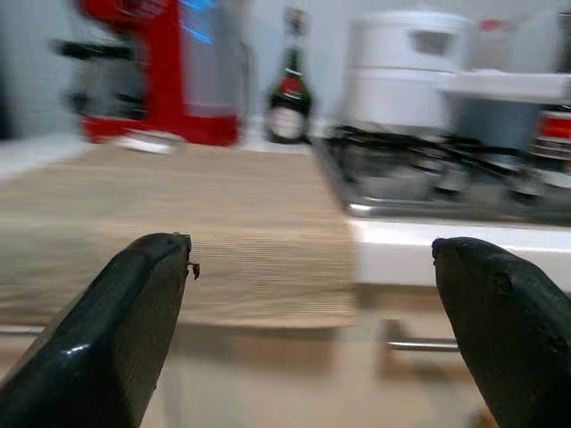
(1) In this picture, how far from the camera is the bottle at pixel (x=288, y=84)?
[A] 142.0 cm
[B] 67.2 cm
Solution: B
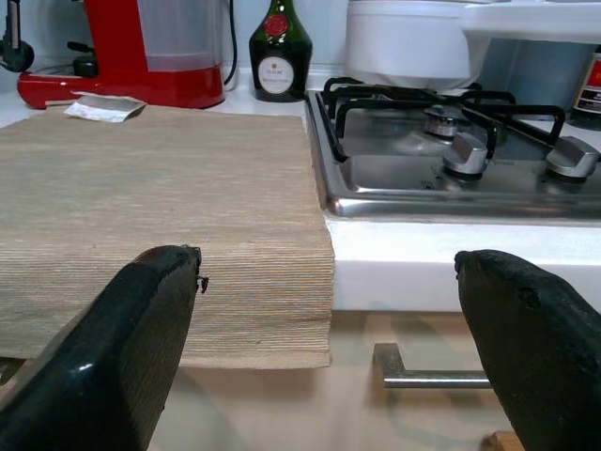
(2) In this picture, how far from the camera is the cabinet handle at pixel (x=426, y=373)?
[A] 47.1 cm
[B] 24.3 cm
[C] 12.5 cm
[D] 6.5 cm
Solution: B
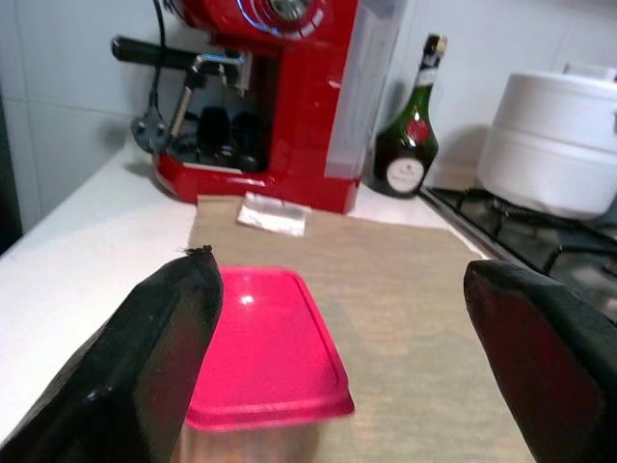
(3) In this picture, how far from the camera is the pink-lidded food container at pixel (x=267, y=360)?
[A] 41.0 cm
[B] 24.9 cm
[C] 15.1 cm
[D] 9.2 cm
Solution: C
